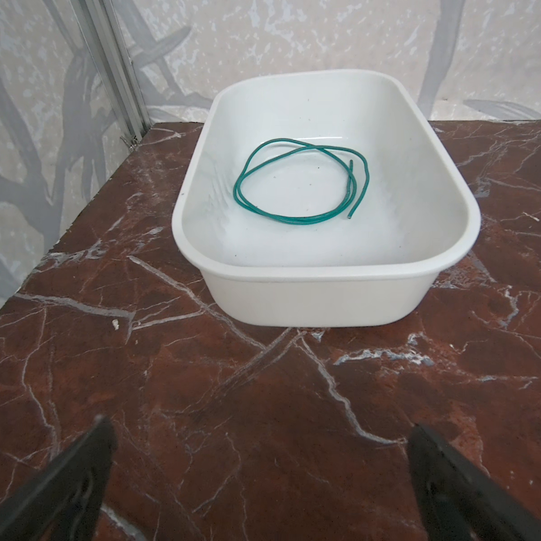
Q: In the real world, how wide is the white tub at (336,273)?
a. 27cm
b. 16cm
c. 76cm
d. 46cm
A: b. 16cm
